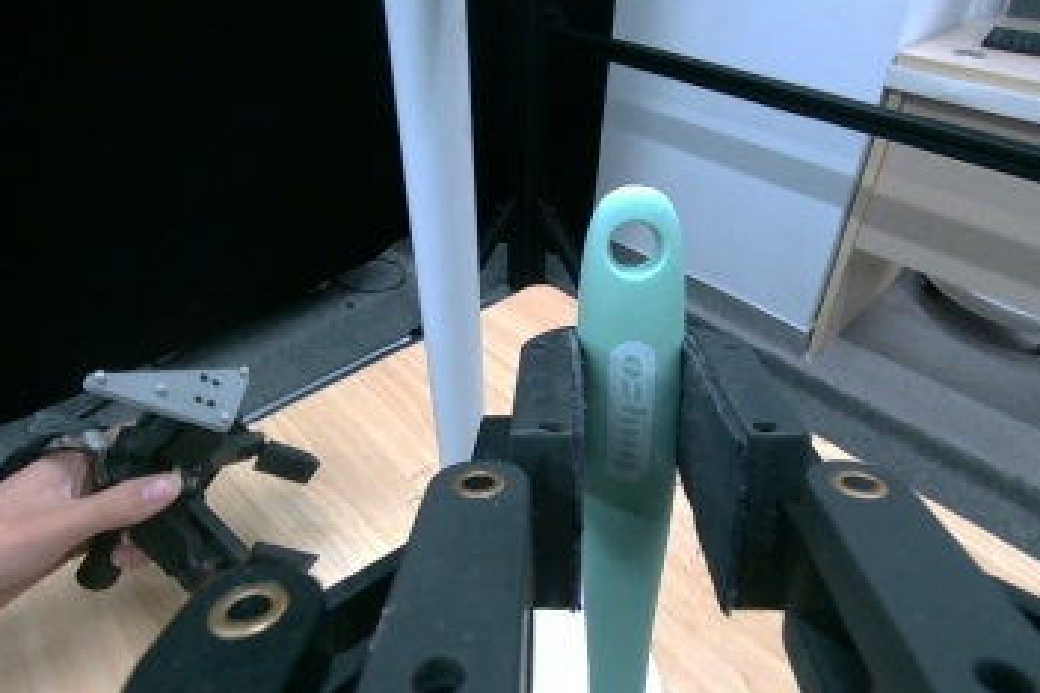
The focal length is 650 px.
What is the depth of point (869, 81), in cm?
127.7
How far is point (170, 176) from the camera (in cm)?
123.4
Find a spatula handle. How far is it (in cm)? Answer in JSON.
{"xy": [629, 416], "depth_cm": 10.6}
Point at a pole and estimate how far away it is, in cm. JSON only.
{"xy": [437, 208], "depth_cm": 17.5}
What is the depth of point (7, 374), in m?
1.202
